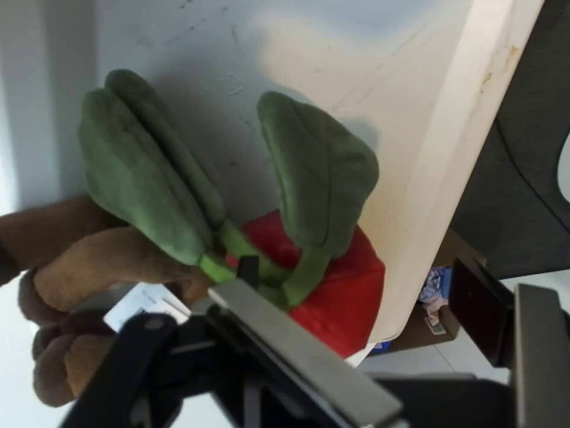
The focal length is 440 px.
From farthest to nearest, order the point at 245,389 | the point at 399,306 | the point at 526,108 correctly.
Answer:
the point at 526,108 → the point at 399,306 → the point at 245,389

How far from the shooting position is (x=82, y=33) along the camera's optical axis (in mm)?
191

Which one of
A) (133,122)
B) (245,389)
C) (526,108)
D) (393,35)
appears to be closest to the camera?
(245,389)

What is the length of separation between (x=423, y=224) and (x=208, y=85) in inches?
7.12

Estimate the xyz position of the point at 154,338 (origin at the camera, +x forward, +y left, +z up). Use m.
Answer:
(0.099, 0.030, -0.028)

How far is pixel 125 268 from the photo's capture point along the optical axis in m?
0.20

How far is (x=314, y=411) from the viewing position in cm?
7.9

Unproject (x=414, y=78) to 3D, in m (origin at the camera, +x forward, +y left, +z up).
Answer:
(0.252, -0.074, 0.077)

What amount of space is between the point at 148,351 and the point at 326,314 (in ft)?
0.29

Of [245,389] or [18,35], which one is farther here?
[18,35]

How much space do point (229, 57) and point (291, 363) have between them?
0.17m

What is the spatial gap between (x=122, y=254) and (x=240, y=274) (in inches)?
3.19

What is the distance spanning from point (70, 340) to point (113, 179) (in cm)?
10.3

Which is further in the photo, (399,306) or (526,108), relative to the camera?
(526,108)

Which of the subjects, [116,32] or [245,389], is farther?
[116,32]

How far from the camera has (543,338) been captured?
0.332 feet

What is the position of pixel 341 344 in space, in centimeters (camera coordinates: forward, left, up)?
(17.0, -2.2, -5.1)

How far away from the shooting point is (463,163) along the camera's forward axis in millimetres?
295

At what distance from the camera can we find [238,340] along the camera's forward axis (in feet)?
0.35

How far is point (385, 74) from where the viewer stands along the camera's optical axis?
245mm

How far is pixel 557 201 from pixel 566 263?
406mm

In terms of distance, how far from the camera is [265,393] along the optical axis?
0.10 m

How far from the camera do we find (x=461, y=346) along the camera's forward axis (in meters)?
1.64
